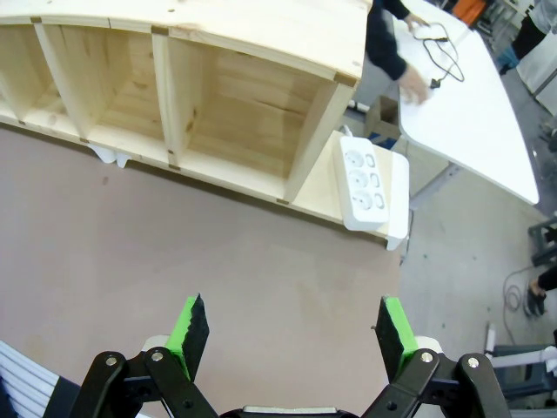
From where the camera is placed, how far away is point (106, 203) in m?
0.514

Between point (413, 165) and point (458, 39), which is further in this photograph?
point (413, 165)

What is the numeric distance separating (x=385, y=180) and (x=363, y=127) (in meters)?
1.537

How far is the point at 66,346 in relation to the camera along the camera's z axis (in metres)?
0.402

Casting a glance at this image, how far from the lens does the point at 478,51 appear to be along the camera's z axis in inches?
46.75

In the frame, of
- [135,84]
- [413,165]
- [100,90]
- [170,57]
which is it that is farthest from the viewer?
[413,165]

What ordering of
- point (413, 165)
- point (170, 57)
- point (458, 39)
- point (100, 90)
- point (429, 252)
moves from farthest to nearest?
point (413, 165) > point (429, 252) > point (458, 39) > point (100, 90) > point (170, 57)

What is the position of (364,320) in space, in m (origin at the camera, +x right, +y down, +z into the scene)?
(0.152, 0.188, 0.530)

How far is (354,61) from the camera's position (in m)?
0.282

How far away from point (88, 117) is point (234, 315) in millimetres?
425

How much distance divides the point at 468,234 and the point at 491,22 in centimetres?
393.2

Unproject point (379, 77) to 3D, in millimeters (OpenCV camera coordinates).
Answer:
(721, -1003, 2049)

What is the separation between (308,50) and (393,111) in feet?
5.898

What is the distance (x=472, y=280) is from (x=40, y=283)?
6.880 ft

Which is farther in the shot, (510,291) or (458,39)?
(510,291)

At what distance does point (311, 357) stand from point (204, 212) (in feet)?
1.022

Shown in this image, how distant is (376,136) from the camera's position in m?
1.880

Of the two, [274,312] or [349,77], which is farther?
[274,312]

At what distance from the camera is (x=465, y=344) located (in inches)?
59.80

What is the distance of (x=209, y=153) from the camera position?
20.40 inches

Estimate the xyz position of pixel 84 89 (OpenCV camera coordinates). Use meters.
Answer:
(-0.322, -0.209, 0.422)

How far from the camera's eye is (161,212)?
20.95 inches

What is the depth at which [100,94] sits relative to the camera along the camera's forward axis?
474 millimetres
